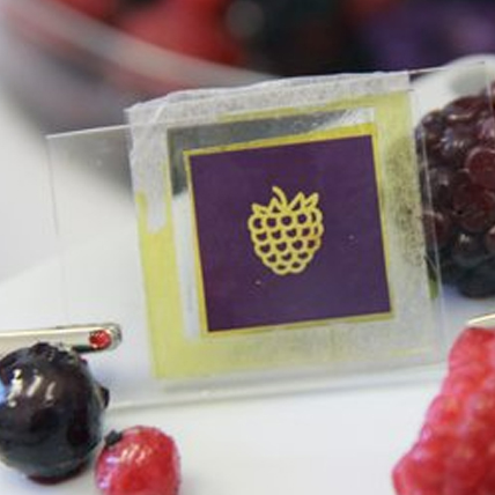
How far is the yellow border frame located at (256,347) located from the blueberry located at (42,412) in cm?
Roughly 2.2 centimeters.
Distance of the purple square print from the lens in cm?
Looks like 14.4 centimeters.
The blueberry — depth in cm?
The camera is 13.1 centimeters from the blueberry.
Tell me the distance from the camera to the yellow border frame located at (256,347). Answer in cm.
About 14.5 centimeters.
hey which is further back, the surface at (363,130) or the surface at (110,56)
That's the surface at (110,56).
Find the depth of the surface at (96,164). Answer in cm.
That's 14.9 centimeters.
